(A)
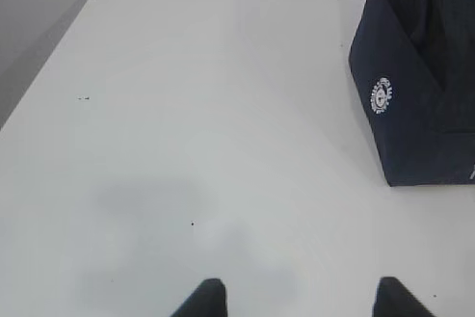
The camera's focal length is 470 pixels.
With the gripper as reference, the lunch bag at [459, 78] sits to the right.
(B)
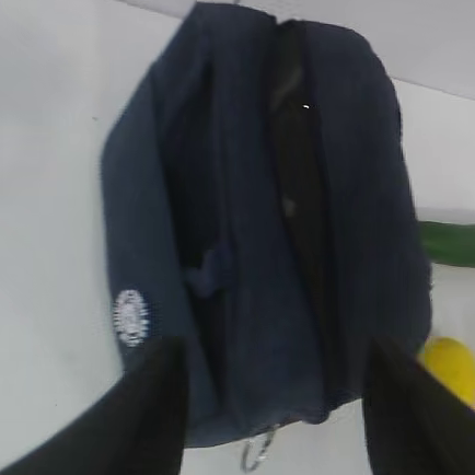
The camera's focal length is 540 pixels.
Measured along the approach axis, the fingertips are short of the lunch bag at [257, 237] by 13.3 cm.
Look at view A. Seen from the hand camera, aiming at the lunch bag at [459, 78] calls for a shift up.
